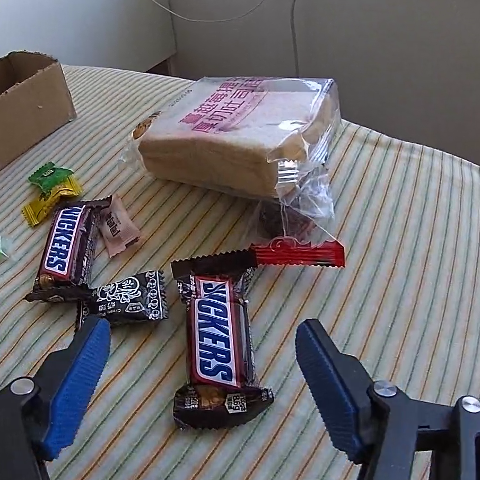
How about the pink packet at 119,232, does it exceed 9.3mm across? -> yes
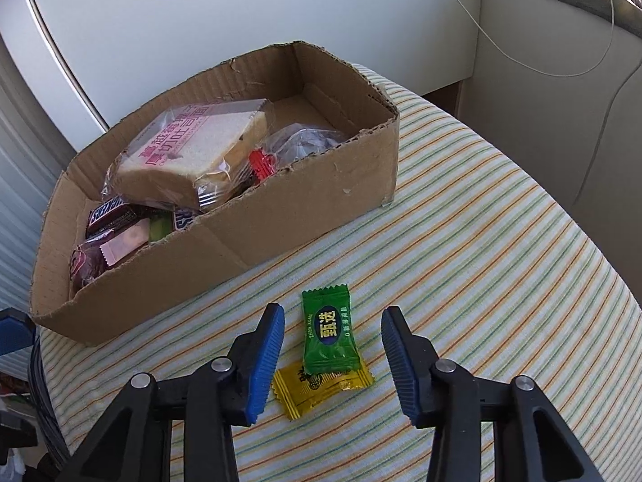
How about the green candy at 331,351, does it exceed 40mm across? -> no
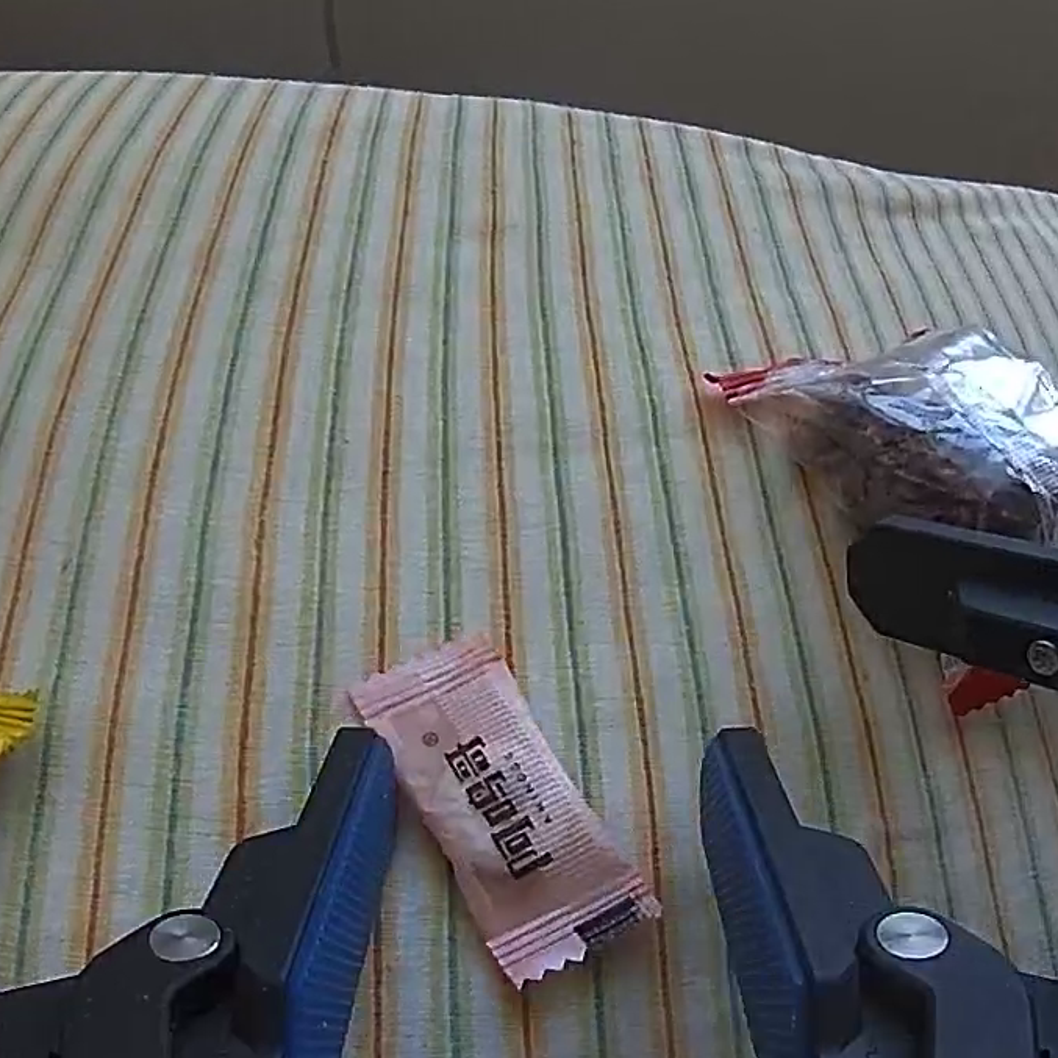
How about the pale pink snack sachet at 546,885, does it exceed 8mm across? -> yes
